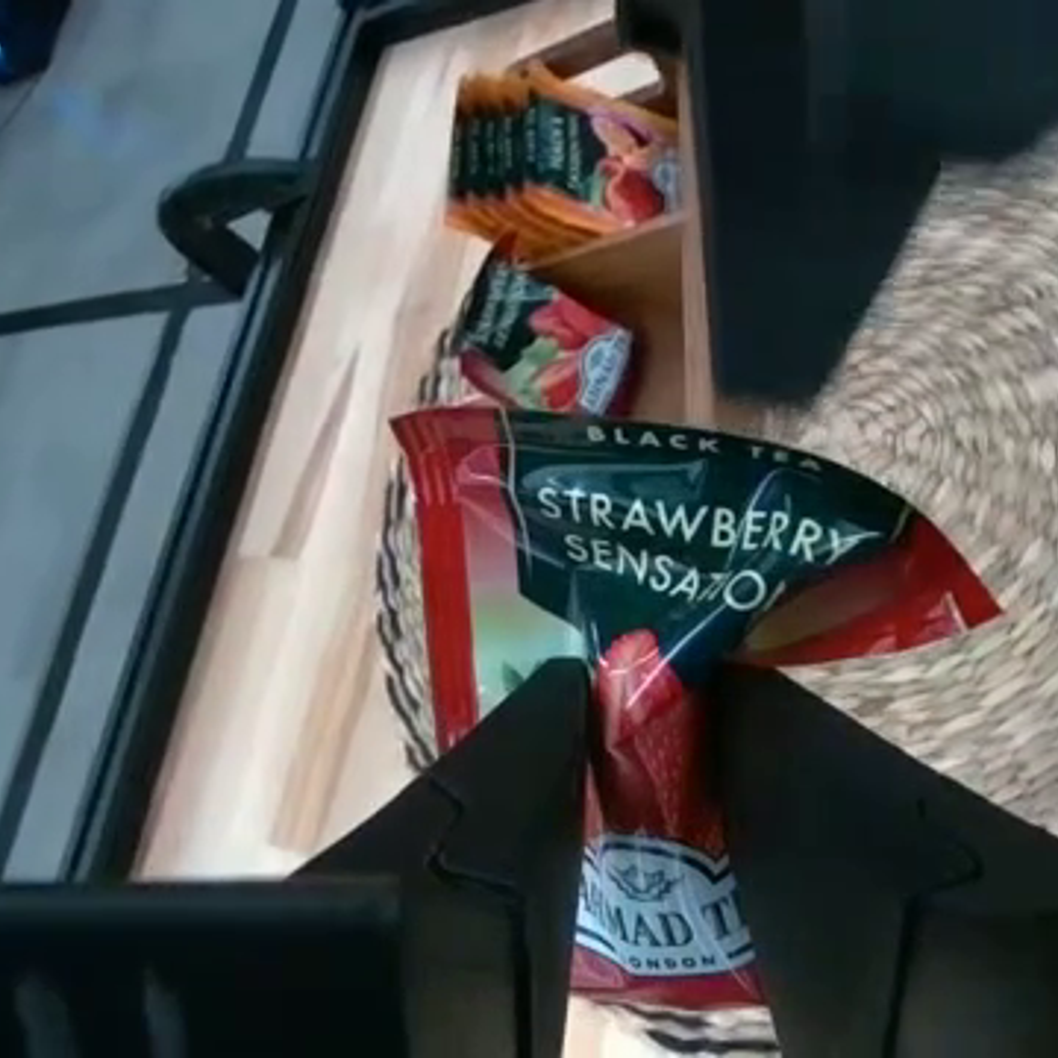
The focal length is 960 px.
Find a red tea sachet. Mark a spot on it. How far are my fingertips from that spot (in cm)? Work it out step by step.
Where the fingertips would meet: pixel (658, 703), depth ≈ 11.0 cm
Red tea sachet: pixel (633, 542), depth ≈ 10.0 cm
Forward = object depth − fingertip depth = 10.0 − 11.0 = -1.0 cm
Right of the fingertips ≈ -0.3 cm
Down from the fingertips ≈ -1.8 cm
Total distance = √(forward² + right² + down²) = √((-1.0)² + (-0.3)² + (-1.8)²) = 2.1 cm
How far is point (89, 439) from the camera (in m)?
2.065
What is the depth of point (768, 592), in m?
0.098
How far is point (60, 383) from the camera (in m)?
2.210
